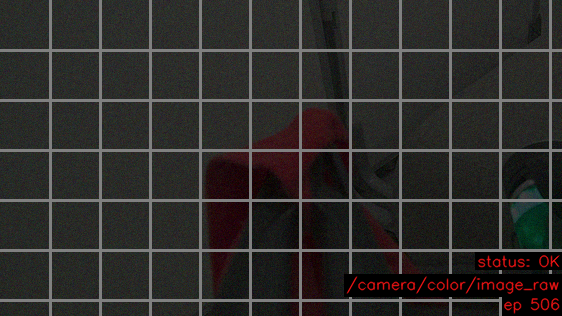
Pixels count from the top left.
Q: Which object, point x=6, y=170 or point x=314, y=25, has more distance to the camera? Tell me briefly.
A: As for point x=6, y=170 and point x=314, y=25, the farther away is point x=314, y=25.
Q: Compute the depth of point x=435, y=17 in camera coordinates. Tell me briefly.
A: Point x=435, y=17 appears at a camera distance of 902 mm.
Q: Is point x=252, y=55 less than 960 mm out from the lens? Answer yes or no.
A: Yes.
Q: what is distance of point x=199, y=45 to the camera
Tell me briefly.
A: Point x=199, y=45 has a depth from the camera of 547 mm.
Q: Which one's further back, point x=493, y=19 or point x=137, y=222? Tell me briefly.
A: Seen from the camera, of point x=493, y=19 and point x=137, y=222 the further one is point x=493, y=19.
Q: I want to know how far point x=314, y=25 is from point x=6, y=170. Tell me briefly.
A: The estimated distance from point x=6, y=170 to point x=314, y=25 is 521 mm.
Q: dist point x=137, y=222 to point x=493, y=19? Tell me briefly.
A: The distance of point x=137, y=222 from point x=493, y=19 is about 1215 mm.
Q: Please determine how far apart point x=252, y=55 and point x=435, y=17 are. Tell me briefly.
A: A straight line from point x=252, y=55 to point x=435, y=17 would be 586 mm long.
